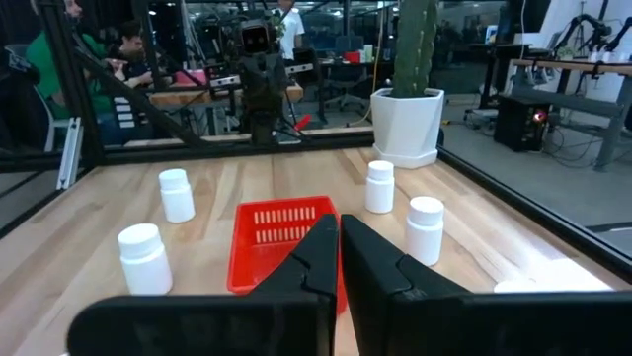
> Can you estimate how wide the cap at x=425, y=213 actually is in metres?
In reality, the cap at x=425, y=213 is 0.035 m wide.
> From where the camera stands, is the basket or the cap at x=425, y=213 closer?
The basket and the cap at x=425, y=213 differ in depth, and the closer of them is the cap.
